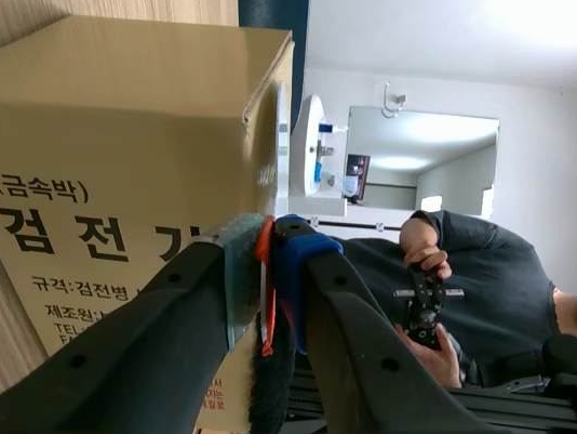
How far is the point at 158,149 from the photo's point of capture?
12.8cm

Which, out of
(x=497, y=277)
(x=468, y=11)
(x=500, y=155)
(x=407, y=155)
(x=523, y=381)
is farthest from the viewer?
(x=407, y=155)

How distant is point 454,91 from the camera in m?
2.587

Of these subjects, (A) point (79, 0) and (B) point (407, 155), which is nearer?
(A) point (79, 0)

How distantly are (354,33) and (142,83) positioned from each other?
7.536ft

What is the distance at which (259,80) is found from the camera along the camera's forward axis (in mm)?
141

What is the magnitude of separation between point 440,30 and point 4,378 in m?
2.289

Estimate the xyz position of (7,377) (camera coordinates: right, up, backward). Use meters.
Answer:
(-0.122, -0.070, -0.187)

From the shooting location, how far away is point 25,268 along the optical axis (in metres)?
0.169

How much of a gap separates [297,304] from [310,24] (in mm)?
2308

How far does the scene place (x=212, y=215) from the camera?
139 mm

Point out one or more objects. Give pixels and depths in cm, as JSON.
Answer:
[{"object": "glaring ceiling light", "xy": [563, 5], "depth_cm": 170.2}]

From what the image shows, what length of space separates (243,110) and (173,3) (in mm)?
236

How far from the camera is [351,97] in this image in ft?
8.800

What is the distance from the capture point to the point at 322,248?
0.103 meters

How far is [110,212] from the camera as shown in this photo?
14.5 cm

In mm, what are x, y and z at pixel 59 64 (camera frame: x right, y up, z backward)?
(-78, 52, -148)

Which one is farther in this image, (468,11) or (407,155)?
(407,155)
